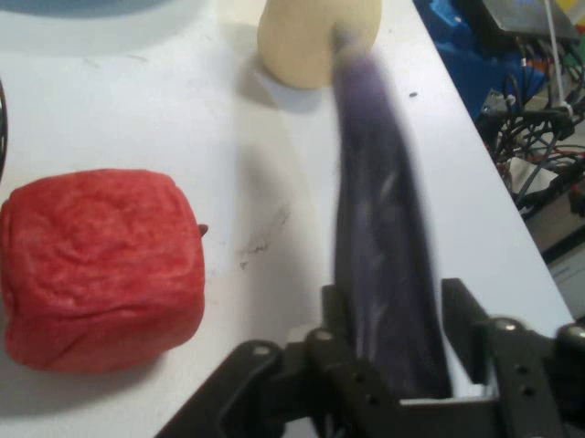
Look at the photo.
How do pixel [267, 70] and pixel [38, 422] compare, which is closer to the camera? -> Pixel [38, 422].
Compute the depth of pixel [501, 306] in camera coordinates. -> Around 31.5 cm.
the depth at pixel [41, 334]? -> Around 16.3 cm.
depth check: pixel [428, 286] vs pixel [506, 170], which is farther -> Pixel [506, 170].
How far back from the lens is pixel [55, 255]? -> Around 16.5 cm.
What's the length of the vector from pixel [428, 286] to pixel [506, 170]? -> Around 60.7 cm.
